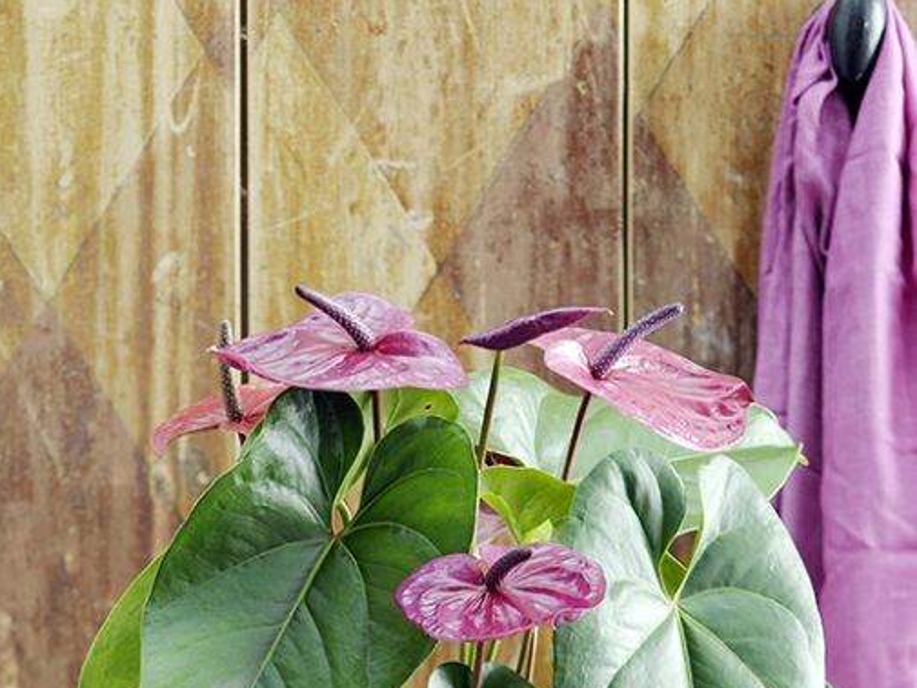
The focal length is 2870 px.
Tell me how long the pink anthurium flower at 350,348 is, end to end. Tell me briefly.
Around 0.11m long.

